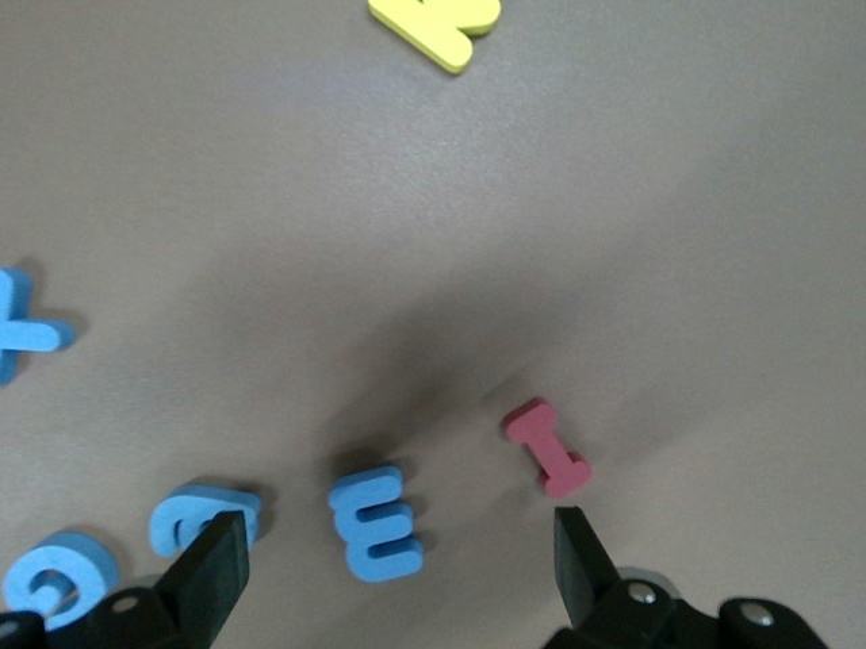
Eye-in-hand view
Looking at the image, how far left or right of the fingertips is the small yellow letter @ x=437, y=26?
11 millimeters right
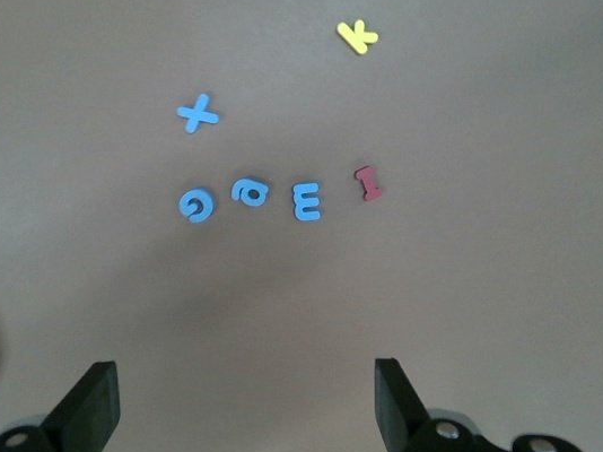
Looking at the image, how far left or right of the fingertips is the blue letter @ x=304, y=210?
41 millimeters right
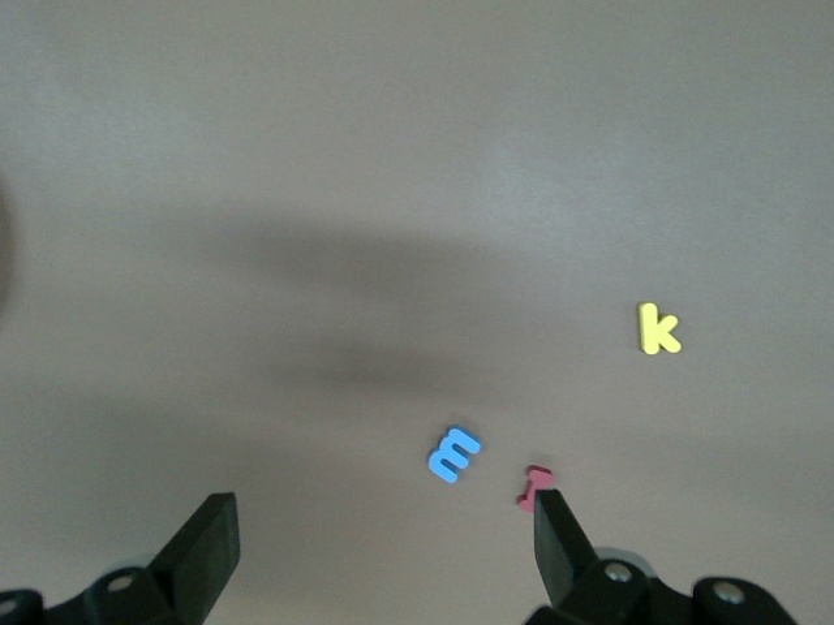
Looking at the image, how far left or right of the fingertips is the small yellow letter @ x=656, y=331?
161 millimeters right
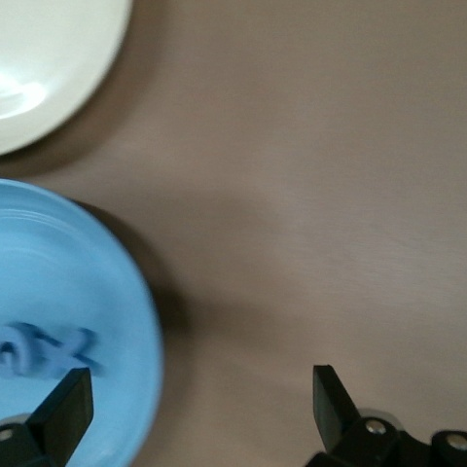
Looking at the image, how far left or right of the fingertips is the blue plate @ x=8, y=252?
122 millimeters left
